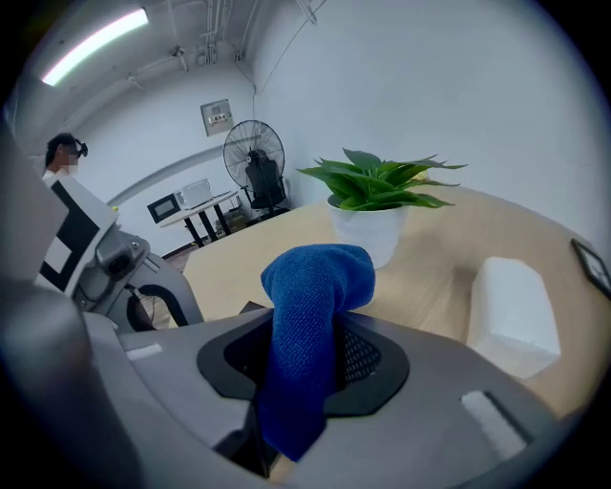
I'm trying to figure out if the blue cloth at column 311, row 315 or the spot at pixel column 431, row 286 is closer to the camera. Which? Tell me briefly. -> The blue cloth at column 311, row 315, it seems.
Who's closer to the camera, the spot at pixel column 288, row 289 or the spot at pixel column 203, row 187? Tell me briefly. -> The nearer one is the spot at pixel column 288, row 289.
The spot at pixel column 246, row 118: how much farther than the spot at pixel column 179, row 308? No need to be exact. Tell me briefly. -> Around 1.86 m, I think.
